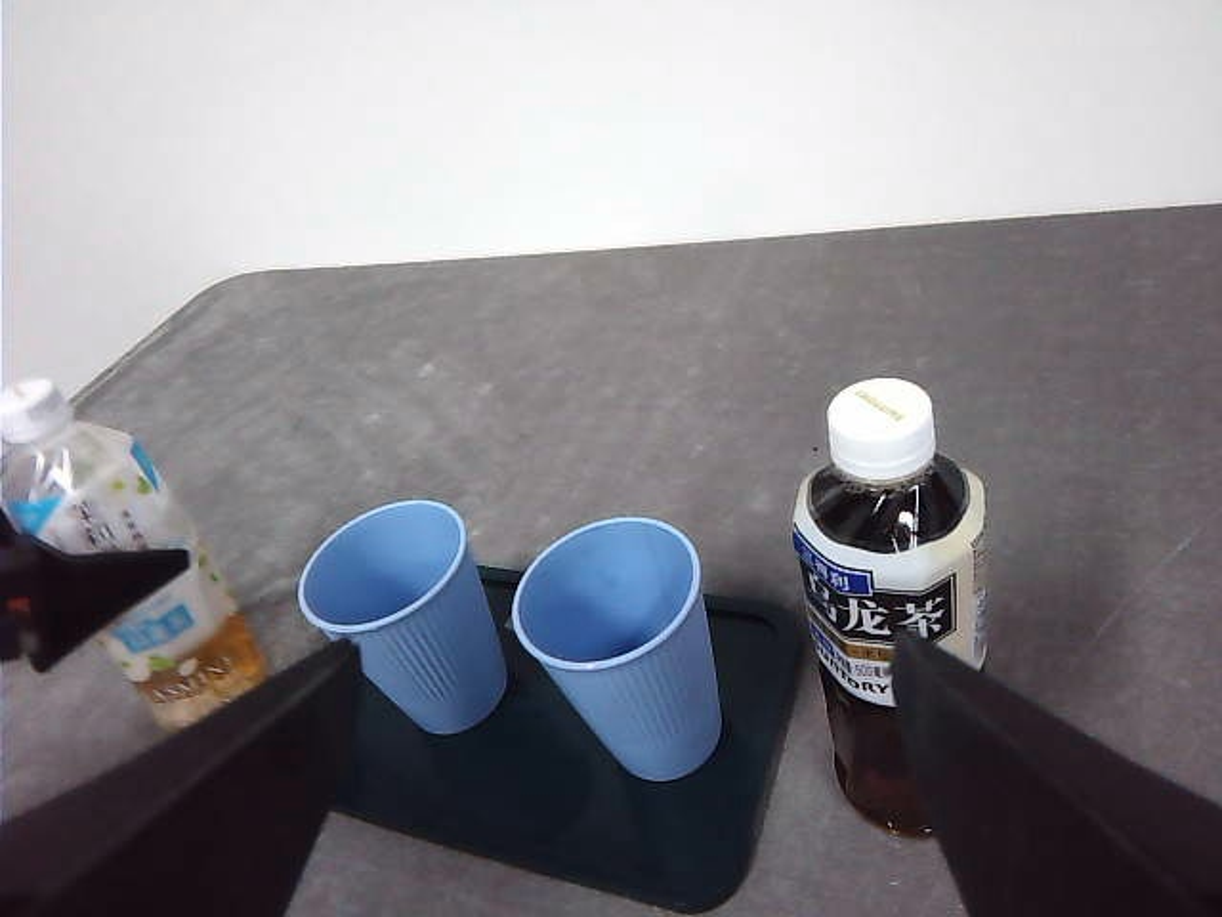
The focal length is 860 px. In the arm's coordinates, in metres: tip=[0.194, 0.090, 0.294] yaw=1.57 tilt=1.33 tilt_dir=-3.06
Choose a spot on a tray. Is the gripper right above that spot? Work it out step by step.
Tray: at (524, 791)
Where the gripper would land: below the image
Error right in the image ≈ -0.130 m
Error up in the image ≈ 0.161 m
Image right, in the arm's axes = (cos(yaw), sin(yaw)) = (cos(1.57), sin(1.57)) = (0.001, 1.000)
Image up, in the arm's axes = (-sin(yaw), cos(yaw)) = (-1.000, 0.001)
Move = error right × image right + error up × image up = -0.130 × (0.001, 1.000) + 0.161 × (-1.000, 0.001) = (-0.161, -0.130) m
New position = tip + move = (0.194, 0.090) + (-0.161, -0.130) = (0.033, -0.040) m
Distance to move = √((-0.161)² + (-0.130)²) = 0.207 m
Lined up (within 0.02 m)? 0.207 ≥ 0.02, so no
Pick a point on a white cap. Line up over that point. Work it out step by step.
White cap: at (881, 421)
Where the gripper would land: below the image
Error right in the image ≈ 0.058 m
Error up in the image ≈ 0.129 m
Image right, in the arm's axes = (cos(yaw), sin(yaw)) = (cos(1.57), sin(1.57)) = (0.001, 1.000)
Image up, in the arm's axes = (-sin(yaw), cos(yaw)) = (-1.000, 0.001)
Move = error right × image right + error up × image up = 0.058 × (0.001, 1.000) + 0.129 × (-1.000, 0.001) = (-0.129, 0.058) m
New position = tip + move = (0.194, 0.090) + (-0.129, 0.058) = (0.065, 0.148) m
Distance to move = √((-0.129)² + 0.058²) = 0.141 m
Lined up before moving (within 0.02 m)? 0.141 ≥ 0.02, so no
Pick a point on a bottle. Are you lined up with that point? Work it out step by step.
Bottle: at (888, 524)
Where the gripper would land: below the image
Error right in the image ≈ 0.054 m
Error up in the image ≈ 0.116 m
Image right, in the arm's axes = (cos(yaw), sin(yaw)) = (cos(1.57), sin(1.57)) = (0.001, 1.000)
Image up, in the arm's axes = (-sin(yaw), cos(yaw)) = (-1.000, 0.001)
Move = error right × image right + error up × image up = 0.054 × (0.001, 1.000) + 0.116 × (-1.000, 0.001) = (-0.116, 0.054) m
New position = tip + move = (0.194, 0.090) + (-0.116, 0.054) = (0.078, 0.144) m
Distance to move = √((-0.116)² + 0.054²) = 0.128 m
Lined up (within 0.02 m)? 0.128 ≥ 0.02, so no
